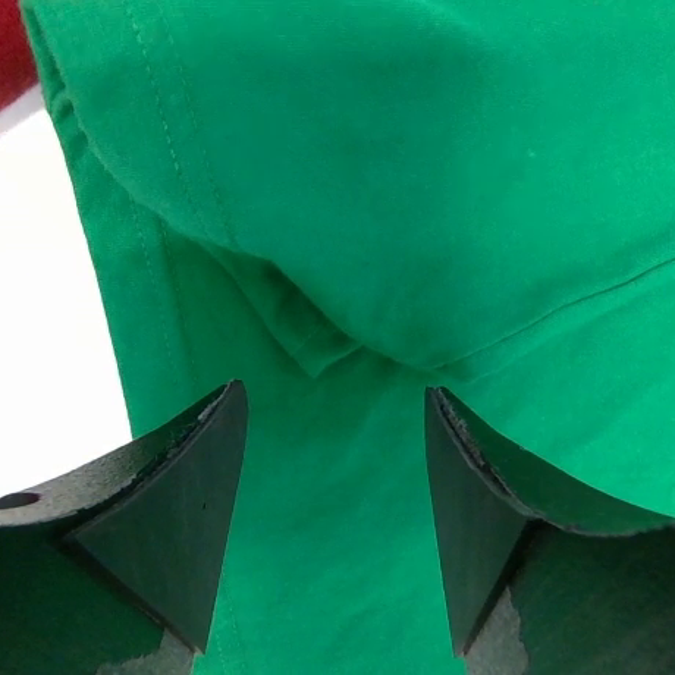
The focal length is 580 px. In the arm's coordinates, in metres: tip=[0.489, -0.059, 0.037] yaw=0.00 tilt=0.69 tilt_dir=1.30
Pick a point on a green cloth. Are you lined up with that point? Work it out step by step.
Green cloth: at (531, 191)
Where the gripper would land if lowered vertically: (320, 370)
Error right in the image ≈ 0.061 m
Error up in the image ≈ 0.052 m
Image right, in the arm's axes = (cos(yaw), sin(yaw)) = (cos(0.00), sin(0.00)) = (1.000, 0.000)
Image up, in the arm's axes = (-sin(yaw), cos(yaw)) = (0.000, 1.000)
Move = error right * image right + error up * image up = 0.061 * (1.000, 0.000) + 0.052 * (0.000, 1.000) = (0.061, 0.052) m
Goal = tip + move = (0.489, -0.059) + (0.061, 0.052) = (0.550, -0.007) m
Length of the move = sqrt(0.061^2 + 0.052^2) = 0.080 m
Lined up (within 0.02 m)? 0.080 >= 0.02, so no
